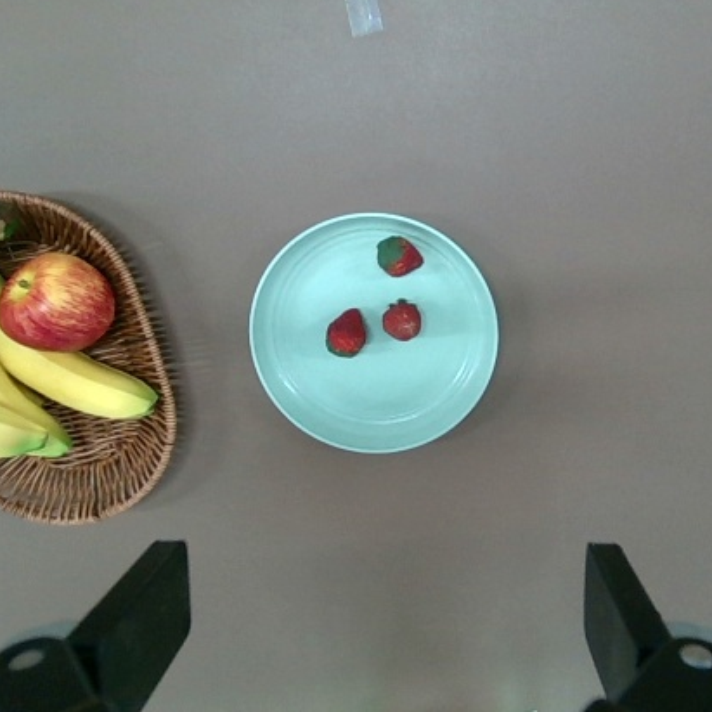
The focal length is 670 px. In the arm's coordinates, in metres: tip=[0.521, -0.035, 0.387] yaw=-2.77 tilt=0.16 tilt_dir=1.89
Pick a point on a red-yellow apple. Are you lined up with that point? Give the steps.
Red-yellow apple: pixel (58, 300)
Spot straight below the gripper: (421, 264)
Gap right in the image ≈ -0.262 m
Gap up in the image ≈ -0.011 m
Image right, in the arm's axes = (cos(yaw), sin(yaw)) = (cos(-2.77), sin(-2.77)) = (-0.932, -0.363)
Image up, in the arm's axes = (-sin(yaw), cos(yaw)) = (0.363, -0.932)
Move = gap right * image right + gap up * image up = -0.262 * (-0.932, -0.363) + (-0.011) * (0.363, -0.932) = (0.240, 0.105) m
New position = tip + move = (0.521, -0.035) + (0.240, 0.105) = (0.761, 0.070) m
Distance to move = sqrt(0.240^2 + 0.105^2) = 0.262 m
Lined up (within 0.02 m)? 0.262 >= 0.02, so no
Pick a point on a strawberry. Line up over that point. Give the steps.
Strawberry: pixel (347, 330)
Spot straight below the gripper: (421, 264)
Gap right in the image ≈ -0.059 m
Gap up in the image ≈ -0.048 m
Image right, in the arm's axes = (cos(yaw), sin(yaw)) = (cos(-2.77), sin(-2.77)) = (-0.932, -0.363)
Image up, in the arm's axes = (-sin(yaw), cos(yaw)) = (0.363, -0.932)
Move = gap right * image right + gap up * image up = -0.059 * (-0.932, -0.363) + (-0.048) * (0.363, -0.932) = (0.038, 0.066) m
New position = tip + move = (0.521, -0.035) + (0.038, 0.066) = (0.559, 0.031) m
Distance to move = sqrt(0.038^2 + 0.066^2) = 0.076 m
Lined up to begin with (within 0.02 m)? 0.076 >= 0.02, so no
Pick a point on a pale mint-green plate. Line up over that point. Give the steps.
Pale mint-green plate: pixel (388, 399)
Spot straight below the gripper: (421, 264)
Gap right in the image ≈ -0.030 m
Gap up in the image ≈ -0.116 m
Image right, in the arm's axes = (cos(yaw), sin(yaw)) = (cos(-2.77), sin(-2.77)) = (-0.932, -0.363)
Image up, in the arm's axes = (-sin(yaw), cos(yaw)) = (0.363, -0.932)
Move = gap right * image right + gap up * image up = -0.030 * (-0.932, -0.363) + (-0.116) * (0.363, -0.932) = (-0.014, 0.119) m
New position = tip + move = (0.521, -0.035) + (-0.014, 0.119) = (0.507, 0.084) m
Distance to move = sqrt((-0.014)^2 + 0.119^2) = 0.120 m
Lined up to begin with (within 0.02 m)? 0.120 >= 0.02, so no
